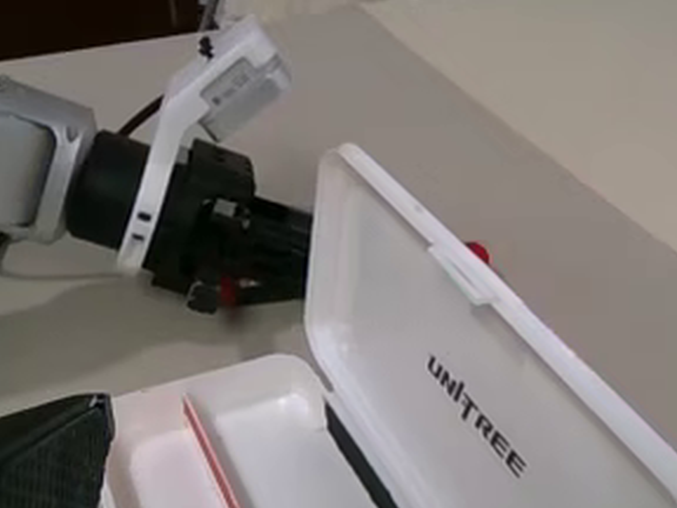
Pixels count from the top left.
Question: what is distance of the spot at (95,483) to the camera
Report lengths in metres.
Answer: About 0.094 m

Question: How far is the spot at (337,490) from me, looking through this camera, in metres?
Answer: About 0.319 m

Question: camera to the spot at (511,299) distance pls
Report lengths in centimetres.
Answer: About 23.5 cm

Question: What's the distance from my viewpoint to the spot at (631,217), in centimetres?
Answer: About 51.3 cm

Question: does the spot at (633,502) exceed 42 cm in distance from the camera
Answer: No

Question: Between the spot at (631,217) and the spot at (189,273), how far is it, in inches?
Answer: About 9.9 in

